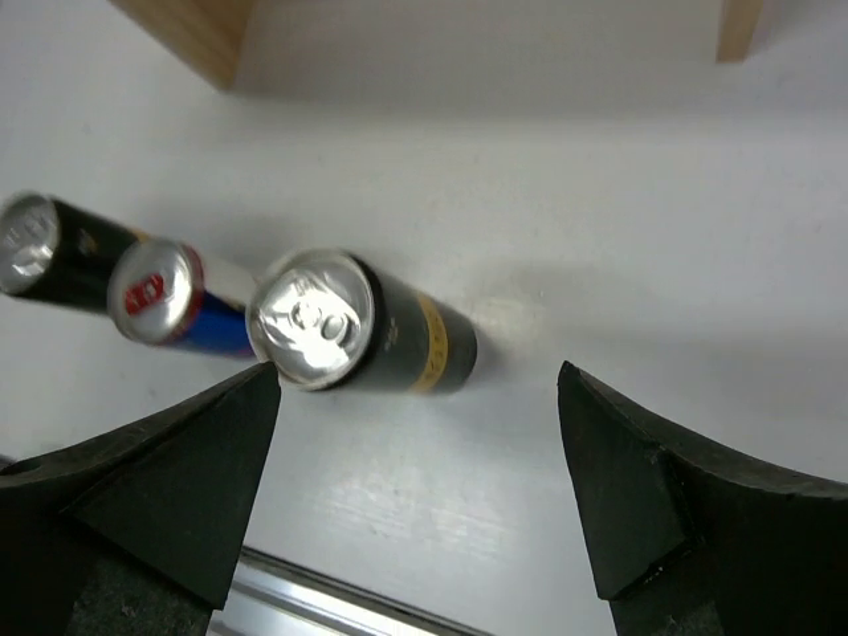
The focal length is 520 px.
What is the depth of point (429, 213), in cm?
35.3
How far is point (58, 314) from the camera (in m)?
0.46
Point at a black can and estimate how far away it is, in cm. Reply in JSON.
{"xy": [60, 251], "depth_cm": 25.9}
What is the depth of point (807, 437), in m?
0.26
